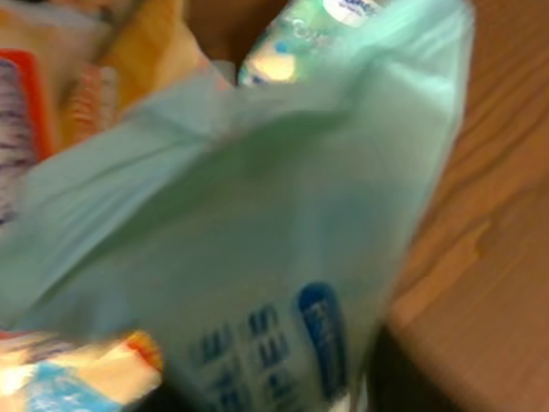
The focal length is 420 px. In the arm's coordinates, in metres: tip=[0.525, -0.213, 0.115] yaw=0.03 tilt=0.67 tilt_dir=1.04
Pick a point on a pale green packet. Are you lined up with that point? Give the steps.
Pale green packet: pixel (329, 8)
Going straight down, the gripper lands at: (187, 277)
Offset right in the image: about 0.058 m
Offset up in the image: about 0.132 m
Image right, in the arm's axes = (cos(yaw), sin(yaw)) = (cos(0.03), sin(0.03)) = (1.000, 0.030)
Image up, in the arm's axes = (-sin(yaw), cos(yaw)) = (-0.030, 1.000)
Move = offset right * image right + offset up * image up = 0.058 * (1.000, 0.030) + 0.132 * (-0.030, 1.000) = (0.054, 0.134) m
Goal = tip + move = (0.525, -0.213) + (0.054, 0.134) = (0.579, -0.079) m
Length of the move = sqrt(0.054^2 + 0.134^2) = 0.144 m
Lined up (within 0.02 m)? 0.144 >= 0.02, so no
